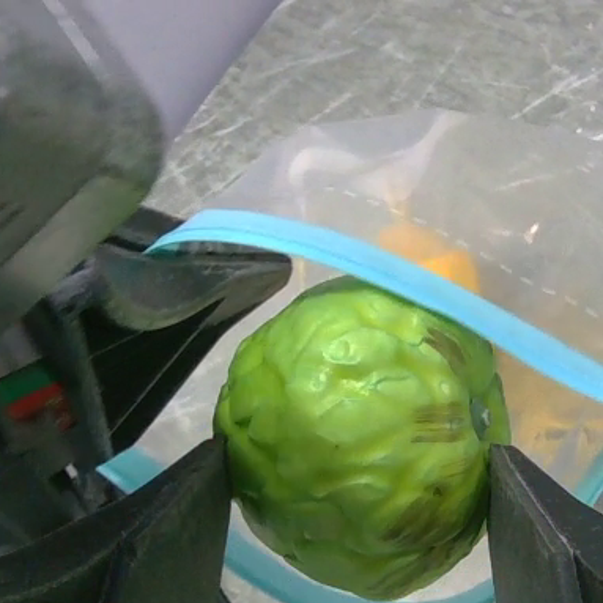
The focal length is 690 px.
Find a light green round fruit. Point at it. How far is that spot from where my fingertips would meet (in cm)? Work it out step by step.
Where the fingertips would meet: pixel (365, 460), depth ≈ 14.9 cm
Light green round fruit: pixel (362, 418), depth ≈ 12.6 cm
Ahead = object depth - fingertip depth = 12.6 - 14.9 = -2.3 cm
Right of the fingertips ≈ 0.0 cm
Down from the fingertips ≈ -1.1 cm
Distance = sqrt(ahead^2 + right^2 + down^2) = sqrt((-2.3)^2 + 0.0^2 + (-1.1)^2) = 2.5 cm
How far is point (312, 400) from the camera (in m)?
0.128
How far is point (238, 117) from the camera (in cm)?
55.8
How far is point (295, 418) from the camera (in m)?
0.129
